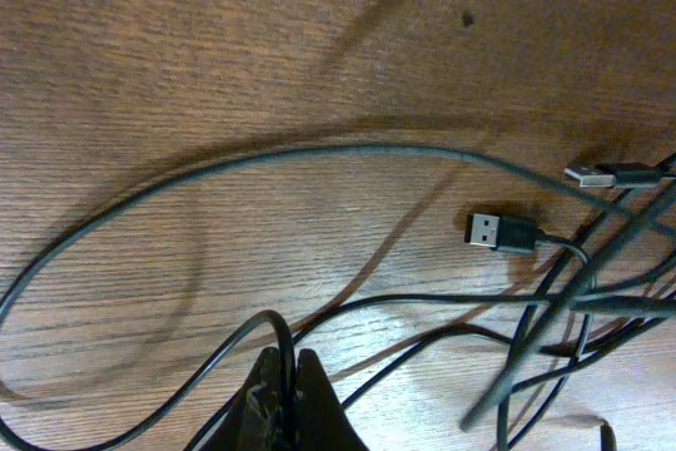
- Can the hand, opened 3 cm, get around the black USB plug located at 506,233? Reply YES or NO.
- YES
